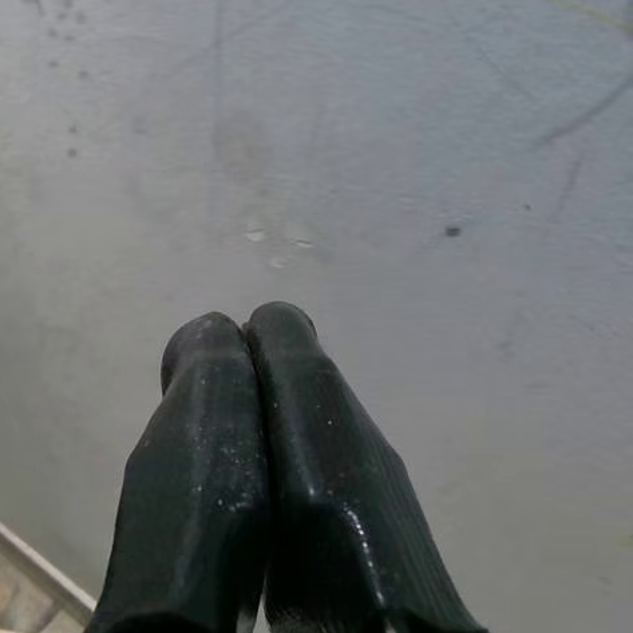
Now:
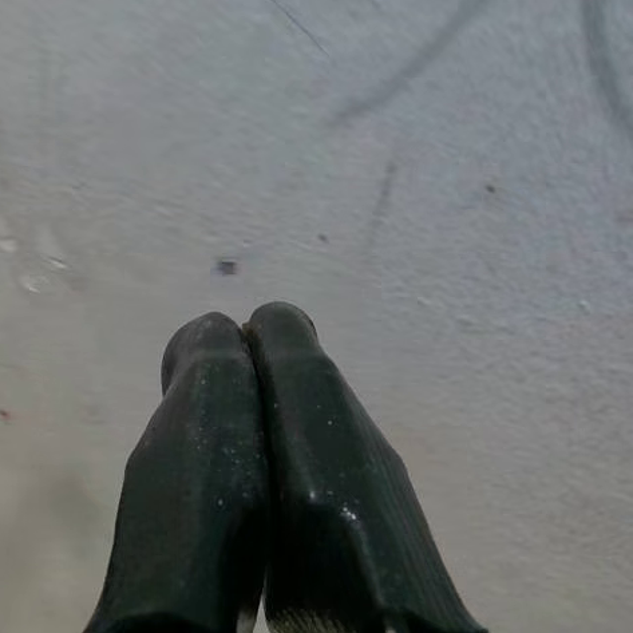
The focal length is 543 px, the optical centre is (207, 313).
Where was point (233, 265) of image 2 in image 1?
[457, 230]
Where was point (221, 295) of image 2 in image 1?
[445, 251]
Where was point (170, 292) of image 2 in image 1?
[404, 253]
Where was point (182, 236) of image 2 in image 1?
[420, 215]
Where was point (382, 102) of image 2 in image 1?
[573, 129]
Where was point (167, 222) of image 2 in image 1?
[409, 208]
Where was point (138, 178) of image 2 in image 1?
[388, 181]
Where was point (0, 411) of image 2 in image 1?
hidden
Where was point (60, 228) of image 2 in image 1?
[311, 219]
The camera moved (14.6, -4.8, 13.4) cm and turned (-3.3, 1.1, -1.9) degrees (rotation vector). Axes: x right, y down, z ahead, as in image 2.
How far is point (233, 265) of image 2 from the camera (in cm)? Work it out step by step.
In image 1: (457, 230)
Lens distortion: small
Without the rotation = (457, 230) rotated by (3.3, -1.1, 1.9) degrees = (450, 207)
Disparity in x = 450 - 233 = 217 px
Pixels from centre = 450 - 207 = 243 px
Depth = (focal length * move right - pixels from centre * move ahead) / disparity = (543 * 14.6 - 243 * 13.4) / 217 = (7927.8 - 3256.2) / 217 = 4671.6 / 217 = 21.5 cm
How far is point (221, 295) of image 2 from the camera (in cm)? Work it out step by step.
In image 1: (445, 251)
Lens distortion: small
Without the rotation = (445, 251) rotated by (3.3, -1.1, 1.9) degrees = (437, 228)
Disparity in x = 437 - 221 = 216 px
Pixels from centre = 437 - 207 = 230 px
Depth = (focal length * move right - pixels from centre * move ahead) / disparity = (543 * 14.6 - 230 * 13.4) / 216 = (7927.8 - 3082) / 216 = 4845.8 / 216 = 22.4 cm
